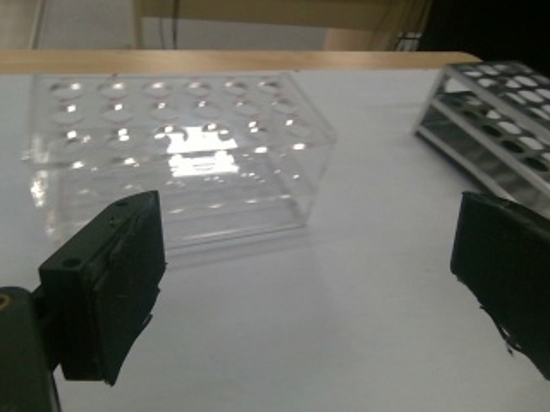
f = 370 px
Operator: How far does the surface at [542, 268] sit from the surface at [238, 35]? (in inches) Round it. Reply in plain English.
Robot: It comes to 94 inches.
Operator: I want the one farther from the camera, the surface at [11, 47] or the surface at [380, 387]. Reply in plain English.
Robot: The surface at [11, 47] lies farther out.
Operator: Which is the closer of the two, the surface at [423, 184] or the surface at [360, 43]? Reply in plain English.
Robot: The surface at [423, 184] is closer to the camera.
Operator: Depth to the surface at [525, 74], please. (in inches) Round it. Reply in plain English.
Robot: Looks like 13 inches.
